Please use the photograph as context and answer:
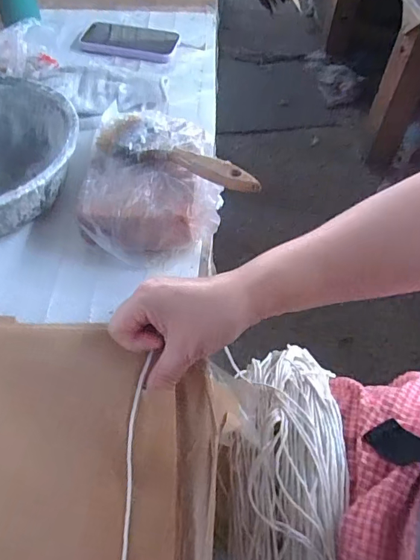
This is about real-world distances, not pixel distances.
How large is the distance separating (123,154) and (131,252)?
0.10m

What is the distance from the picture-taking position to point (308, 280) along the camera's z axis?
0.34m

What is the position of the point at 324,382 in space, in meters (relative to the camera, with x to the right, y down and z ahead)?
(0.107, 0.096, 0.437)

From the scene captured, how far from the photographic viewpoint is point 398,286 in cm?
35.9

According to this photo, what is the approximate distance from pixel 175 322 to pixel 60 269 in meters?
0.16

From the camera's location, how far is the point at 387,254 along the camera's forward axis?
35.1cm

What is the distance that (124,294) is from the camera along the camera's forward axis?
0.41 m

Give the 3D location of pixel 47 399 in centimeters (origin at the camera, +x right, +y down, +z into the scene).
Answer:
(-11.8, 8.6, 31.2)

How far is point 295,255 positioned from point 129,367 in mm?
151

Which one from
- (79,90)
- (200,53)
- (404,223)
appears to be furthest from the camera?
(200,53)

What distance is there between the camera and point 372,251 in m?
0.35

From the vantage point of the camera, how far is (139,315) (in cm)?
32.5

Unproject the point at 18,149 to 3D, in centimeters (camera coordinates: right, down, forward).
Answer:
(-23.3, -15.9, 50.2)

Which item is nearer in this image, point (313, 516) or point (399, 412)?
point (313, 516)

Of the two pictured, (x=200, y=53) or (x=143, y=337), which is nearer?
(x=143, y=337)

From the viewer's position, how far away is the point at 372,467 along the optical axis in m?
0.39

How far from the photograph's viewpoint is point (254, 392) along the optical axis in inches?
17.46

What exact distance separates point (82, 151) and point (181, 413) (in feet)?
1.16

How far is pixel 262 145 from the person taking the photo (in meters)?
1.59

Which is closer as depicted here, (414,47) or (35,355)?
(35,355)

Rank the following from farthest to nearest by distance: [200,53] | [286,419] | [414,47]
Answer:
[414,47], [200,53], [286,419]

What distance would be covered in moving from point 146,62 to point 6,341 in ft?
1.63

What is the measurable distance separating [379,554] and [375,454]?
0.07m
